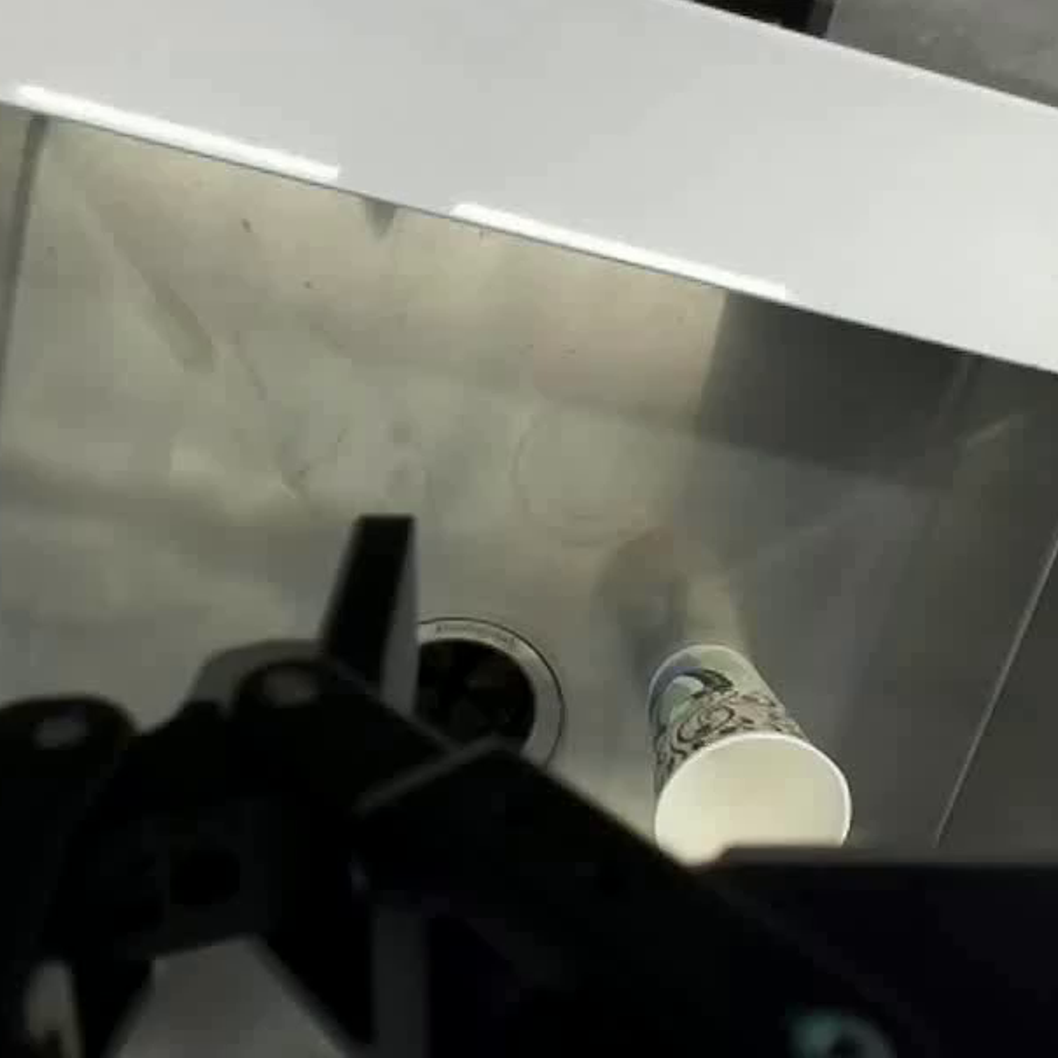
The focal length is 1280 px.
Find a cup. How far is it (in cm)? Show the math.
Location: (724, 744)
Edge pixels: (654, 753), (816, 748)
Span in pixels = √((816 - 654)² + (753 - 748)²) = 162 px
Physical span ≈ 7.4 cm
Depth = focal length · physical span / span in pixels = 1280 · 7.4 / 162 = 58.5 cm
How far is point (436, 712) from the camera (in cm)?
70.6
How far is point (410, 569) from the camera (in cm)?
15.0
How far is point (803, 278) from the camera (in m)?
0.44
